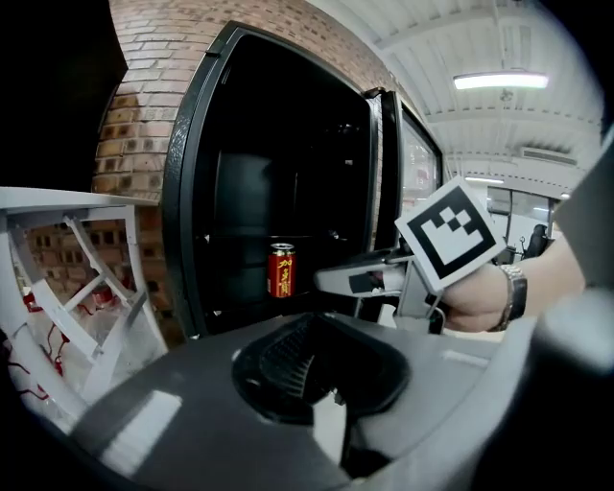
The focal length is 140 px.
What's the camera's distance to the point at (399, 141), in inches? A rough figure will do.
9
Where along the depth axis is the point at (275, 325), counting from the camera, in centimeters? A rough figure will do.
8
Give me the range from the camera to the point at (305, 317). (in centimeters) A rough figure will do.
10
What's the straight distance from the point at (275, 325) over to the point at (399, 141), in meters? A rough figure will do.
0.37
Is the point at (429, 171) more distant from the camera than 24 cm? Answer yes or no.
yes
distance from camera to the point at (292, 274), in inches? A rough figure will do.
12
